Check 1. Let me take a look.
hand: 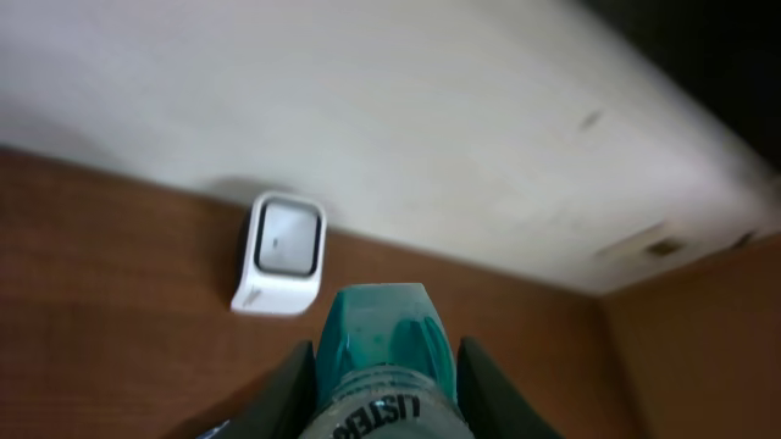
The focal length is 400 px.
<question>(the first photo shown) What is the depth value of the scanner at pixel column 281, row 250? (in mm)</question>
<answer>435</answer>
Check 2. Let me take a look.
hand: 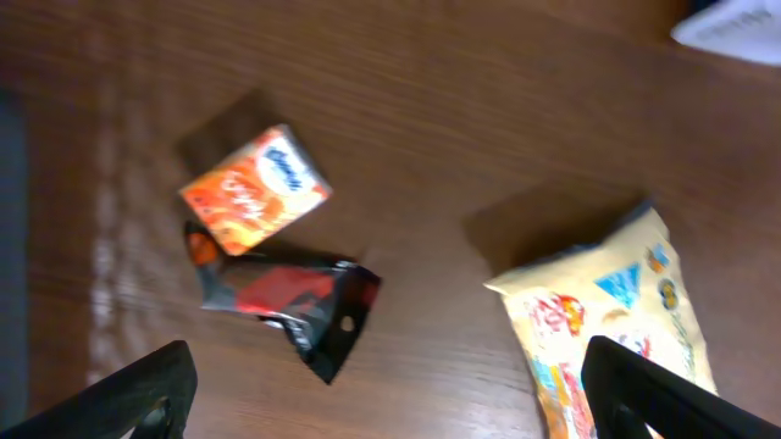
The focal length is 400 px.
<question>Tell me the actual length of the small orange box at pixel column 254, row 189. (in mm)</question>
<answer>76</answer>
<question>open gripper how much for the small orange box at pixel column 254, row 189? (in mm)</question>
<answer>53</answer>
